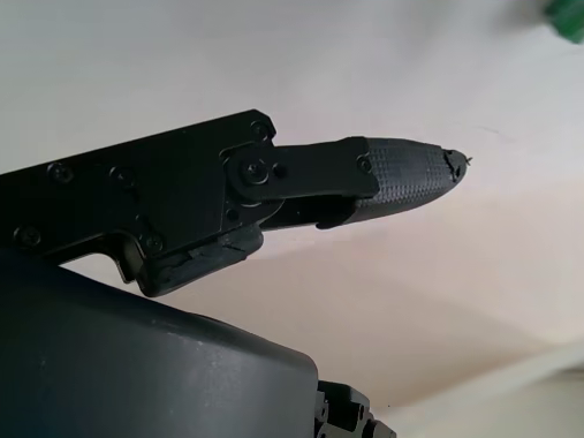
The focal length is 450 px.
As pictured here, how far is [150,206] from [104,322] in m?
0.024

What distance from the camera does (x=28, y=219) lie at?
0.224ft

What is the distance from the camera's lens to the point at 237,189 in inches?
3.30

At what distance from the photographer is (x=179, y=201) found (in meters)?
0.080

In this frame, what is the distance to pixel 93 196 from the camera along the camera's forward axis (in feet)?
0.240

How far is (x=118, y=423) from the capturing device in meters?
0.059

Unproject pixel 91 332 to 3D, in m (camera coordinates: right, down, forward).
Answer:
(-0.026, 0.015, 0.058)

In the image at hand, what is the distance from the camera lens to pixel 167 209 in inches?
3.08

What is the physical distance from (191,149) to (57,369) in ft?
0.143

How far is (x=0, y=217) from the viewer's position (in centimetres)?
6.7

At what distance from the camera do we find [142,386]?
6.2cm

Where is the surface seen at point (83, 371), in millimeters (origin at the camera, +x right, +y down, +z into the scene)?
(-27, 20, 57)

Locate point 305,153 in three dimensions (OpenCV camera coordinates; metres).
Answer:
(0.003, -0.013, 0.092)

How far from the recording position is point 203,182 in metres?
0.082

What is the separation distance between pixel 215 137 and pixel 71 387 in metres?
0.049
